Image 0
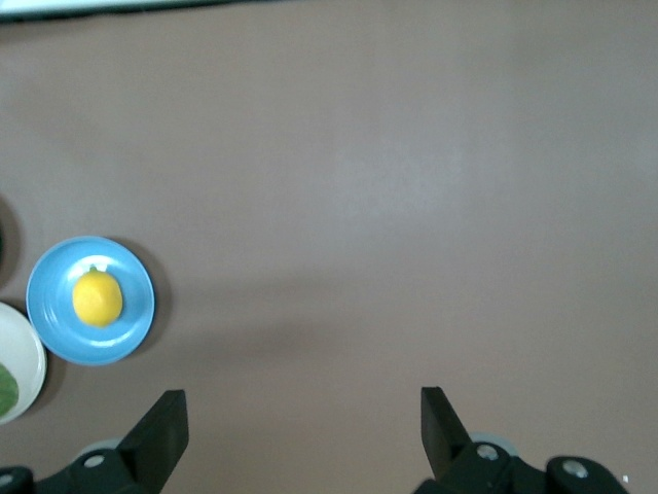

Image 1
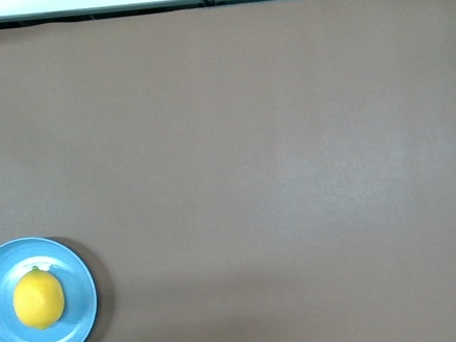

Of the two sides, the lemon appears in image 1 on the left.
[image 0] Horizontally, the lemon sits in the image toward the left.
